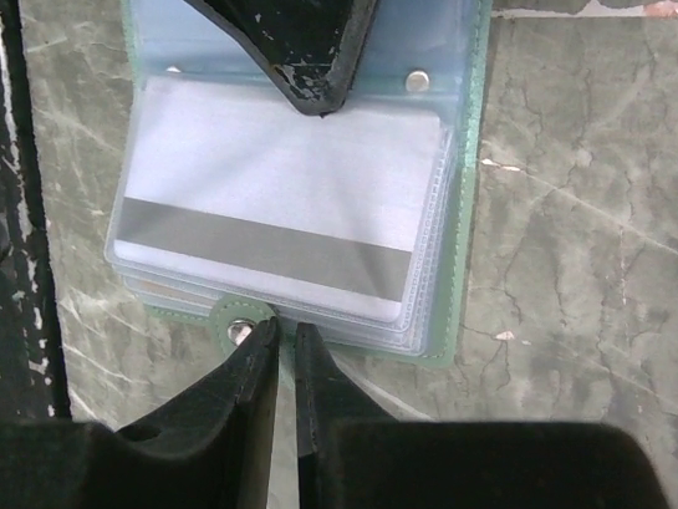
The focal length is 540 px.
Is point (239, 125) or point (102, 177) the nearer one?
point (239, 125)

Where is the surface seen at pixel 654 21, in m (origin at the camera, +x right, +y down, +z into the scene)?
(0.071, -0.052, 0.126)

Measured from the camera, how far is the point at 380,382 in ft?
0.563

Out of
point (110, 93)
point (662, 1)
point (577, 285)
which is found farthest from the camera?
point (110, 93)

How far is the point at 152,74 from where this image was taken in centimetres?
16.4

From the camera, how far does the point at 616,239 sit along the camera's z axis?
0.141 metres

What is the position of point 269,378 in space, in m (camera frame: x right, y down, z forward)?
(-0.015, 0.027, 0.117)

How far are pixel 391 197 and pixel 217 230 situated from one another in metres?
0.052

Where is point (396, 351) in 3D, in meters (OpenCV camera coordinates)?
(0.017, 0.029, 0.162)

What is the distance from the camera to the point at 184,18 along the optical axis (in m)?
0.154

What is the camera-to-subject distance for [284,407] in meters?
0.182

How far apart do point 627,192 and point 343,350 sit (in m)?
0.090

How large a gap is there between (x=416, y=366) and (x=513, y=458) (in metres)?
0.137

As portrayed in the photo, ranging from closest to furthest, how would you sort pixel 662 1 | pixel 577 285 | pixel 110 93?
pixel 662 1 < pixel 577 285 < pixel 110 93

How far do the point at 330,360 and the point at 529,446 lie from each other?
8.0cm

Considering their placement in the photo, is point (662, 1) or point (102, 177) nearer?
point (662, 1)

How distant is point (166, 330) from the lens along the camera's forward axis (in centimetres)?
19.1

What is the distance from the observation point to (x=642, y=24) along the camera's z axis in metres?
0.127

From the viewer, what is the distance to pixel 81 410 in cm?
21.5

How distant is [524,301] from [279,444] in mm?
99

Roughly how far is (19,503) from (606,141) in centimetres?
14.1

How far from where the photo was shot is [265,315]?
0.520ft
